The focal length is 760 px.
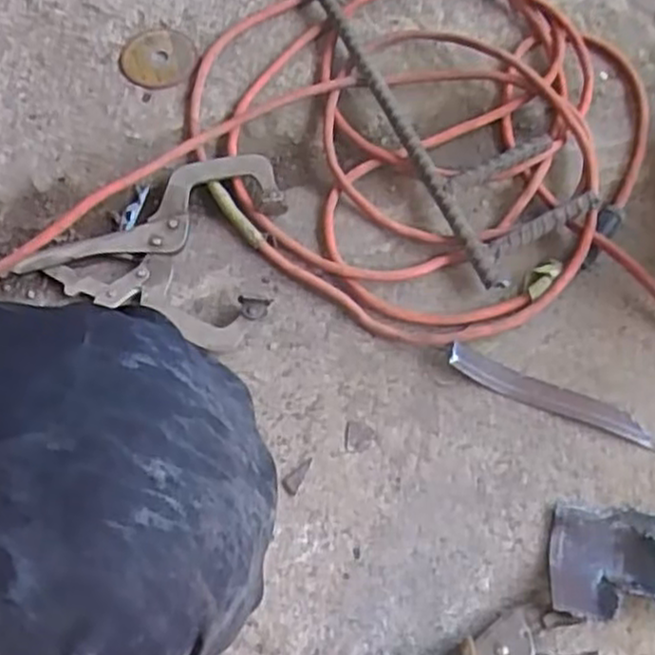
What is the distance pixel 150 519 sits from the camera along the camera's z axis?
205mm

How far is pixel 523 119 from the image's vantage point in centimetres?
74.1

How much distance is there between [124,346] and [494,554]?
43.0 cm

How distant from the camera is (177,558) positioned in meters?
0.207

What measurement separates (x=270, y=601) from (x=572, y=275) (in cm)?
37.0

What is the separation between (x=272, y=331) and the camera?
658 mm

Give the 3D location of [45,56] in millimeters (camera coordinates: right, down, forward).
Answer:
(-275, -264, 718)

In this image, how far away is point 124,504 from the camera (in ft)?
0.669

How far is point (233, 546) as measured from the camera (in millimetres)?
224

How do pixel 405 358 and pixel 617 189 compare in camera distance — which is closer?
pixel 405 358

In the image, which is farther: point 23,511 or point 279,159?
point 279,159

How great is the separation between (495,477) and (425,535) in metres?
0.074

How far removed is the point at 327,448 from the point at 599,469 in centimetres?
21.2

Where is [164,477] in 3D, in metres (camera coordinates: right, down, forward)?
(-0.045, 0.041, 0.212)

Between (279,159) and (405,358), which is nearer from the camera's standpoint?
(405,358)

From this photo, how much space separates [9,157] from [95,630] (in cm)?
58.6

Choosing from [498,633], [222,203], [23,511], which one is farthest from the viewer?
[222,203]

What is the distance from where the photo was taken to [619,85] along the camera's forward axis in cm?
76.8

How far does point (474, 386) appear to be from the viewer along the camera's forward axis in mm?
639

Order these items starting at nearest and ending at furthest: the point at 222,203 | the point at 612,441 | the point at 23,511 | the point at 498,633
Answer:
the point at 23,511, the point at 498,633, the point at 612,441, the point at 222,203

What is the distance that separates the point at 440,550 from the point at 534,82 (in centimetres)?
44.6

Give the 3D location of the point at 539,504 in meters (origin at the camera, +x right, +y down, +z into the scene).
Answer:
(0.162, 0.135, 0.603)

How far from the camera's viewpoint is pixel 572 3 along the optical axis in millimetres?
790
